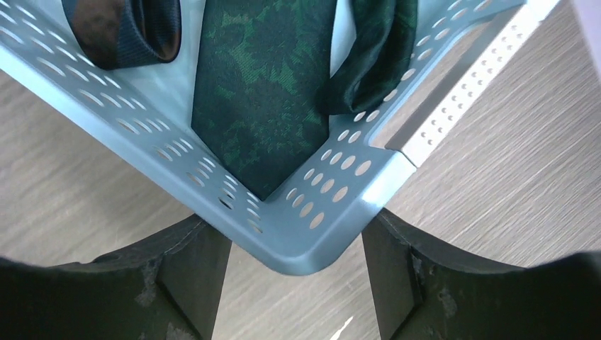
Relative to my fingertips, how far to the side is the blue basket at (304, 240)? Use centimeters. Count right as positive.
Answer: 0.4
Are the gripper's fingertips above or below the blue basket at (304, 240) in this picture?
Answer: above
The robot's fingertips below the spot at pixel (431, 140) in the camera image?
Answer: yes
